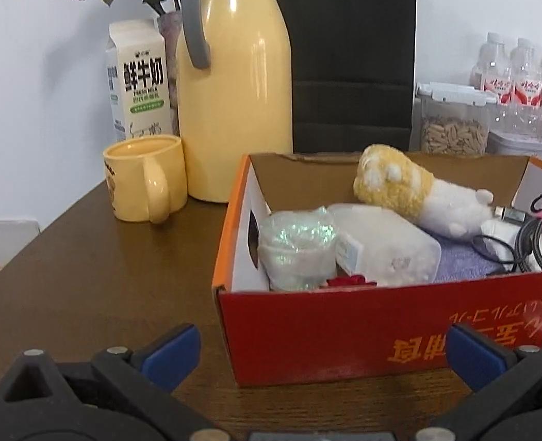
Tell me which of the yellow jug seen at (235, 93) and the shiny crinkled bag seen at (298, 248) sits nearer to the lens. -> the shiny crinkled bag
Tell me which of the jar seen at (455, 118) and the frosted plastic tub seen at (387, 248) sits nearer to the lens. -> the frosted plastic tub
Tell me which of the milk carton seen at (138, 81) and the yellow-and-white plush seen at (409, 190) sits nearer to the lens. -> the yellow-and-white plush
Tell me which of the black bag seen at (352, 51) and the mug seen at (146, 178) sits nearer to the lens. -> the mug
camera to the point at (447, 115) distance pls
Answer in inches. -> 19.1 inches
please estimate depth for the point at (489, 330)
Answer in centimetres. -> 18.7 centimetres
